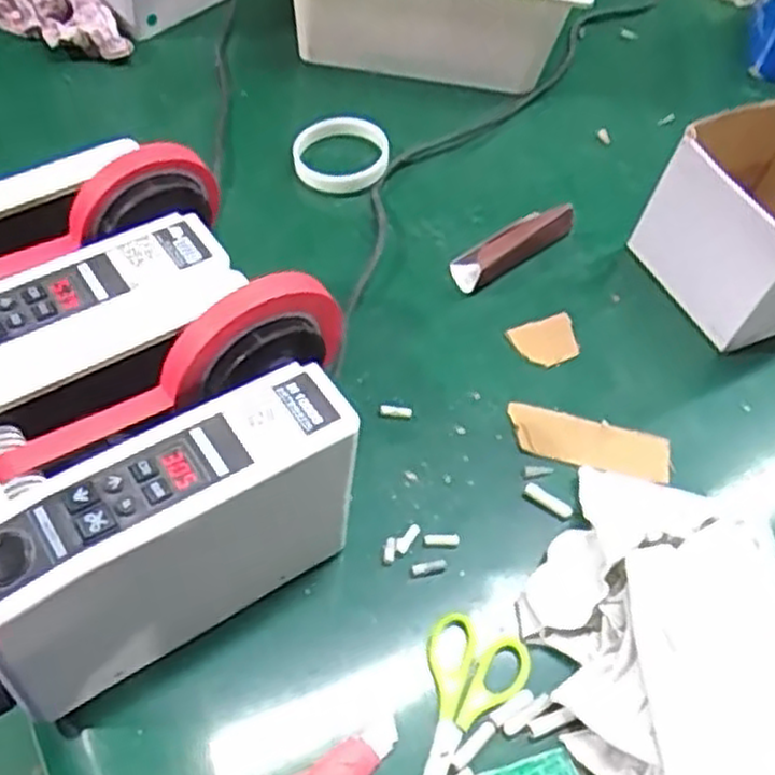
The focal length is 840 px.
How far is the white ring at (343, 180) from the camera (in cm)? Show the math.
Edge pixels: (291, 156), (389, 156)
Physical size ≈ 8.7 cm
Apparent size = 389 - 291 = 98 px
Distance = focal length × physical size / apparent size = 840 × 8.7 / 98 = 74.6 cm
